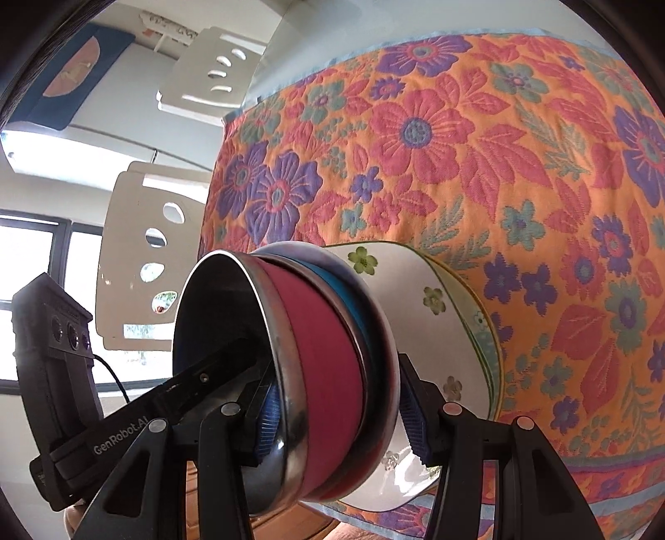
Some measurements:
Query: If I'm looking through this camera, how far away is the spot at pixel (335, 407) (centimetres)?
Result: approx. 8.0 cm
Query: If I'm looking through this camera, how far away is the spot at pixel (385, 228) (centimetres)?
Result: approx. 19.7 cm
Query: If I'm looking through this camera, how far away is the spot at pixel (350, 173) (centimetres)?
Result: approx. 22.1 cm
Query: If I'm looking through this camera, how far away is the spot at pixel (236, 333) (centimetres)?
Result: approx. 15.1 cm
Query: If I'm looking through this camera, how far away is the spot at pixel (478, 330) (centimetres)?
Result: approx. 11.9 cm
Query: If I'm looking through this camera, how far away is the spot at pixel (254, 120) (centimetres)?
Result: approx. 32.5 cm
